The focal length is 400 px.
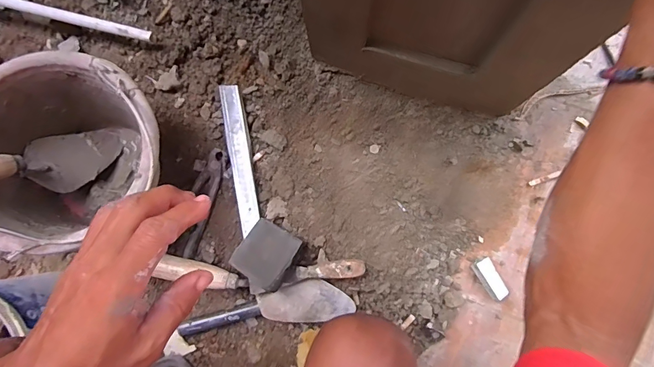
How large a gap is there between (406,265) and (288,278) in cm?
18.6

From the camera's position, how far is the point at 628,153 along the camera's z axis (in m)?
0.269

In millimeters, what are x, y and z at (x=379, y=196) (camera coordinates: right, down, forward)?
(87, 22, 659)

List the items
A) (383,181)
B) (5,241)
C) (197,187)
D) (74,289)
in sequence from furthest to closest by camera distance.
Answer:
1. (383,181)
2. (197,187)
3. (5,241)
4. (74,289)

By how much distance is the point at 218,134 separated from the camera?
0.632 meters

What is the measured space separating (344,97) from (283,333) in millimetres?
410

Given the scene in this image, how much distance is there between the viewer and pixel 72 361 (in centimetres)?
22.0

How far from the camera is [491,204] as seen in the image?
2.282 feet

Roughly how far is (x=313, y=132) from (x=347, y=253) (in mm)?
218

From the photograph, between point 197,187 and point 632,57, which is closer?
point 632,57

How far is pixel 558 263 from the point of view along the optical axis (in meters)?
0.301

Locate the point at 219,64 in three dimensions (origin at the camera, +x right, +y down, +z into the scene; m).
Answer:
(-0.172, -0.191, 0.636)

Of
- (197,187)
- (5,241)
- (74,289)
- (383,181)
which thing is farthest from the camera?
(383,181)

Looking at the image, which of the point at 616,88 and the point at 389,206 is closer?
the point at 616,88

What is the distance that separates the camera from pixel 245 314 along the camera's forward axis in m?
0.605

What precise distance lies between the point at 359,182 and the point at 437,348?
301 mm

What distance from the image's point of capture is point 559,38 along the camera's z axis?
0.447m

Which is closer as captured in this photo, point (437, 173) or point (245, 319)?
point (245, 319)

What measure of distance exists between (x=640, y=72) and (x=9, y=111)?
678mm

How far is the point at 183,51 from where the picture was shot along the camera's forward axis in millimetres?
631

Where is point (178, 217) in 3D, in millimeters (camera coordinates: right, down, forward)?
(-94, 22, 251)

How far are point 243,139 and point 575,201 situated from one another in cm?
44.8

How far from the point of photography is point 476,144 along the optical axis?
70.4 cm
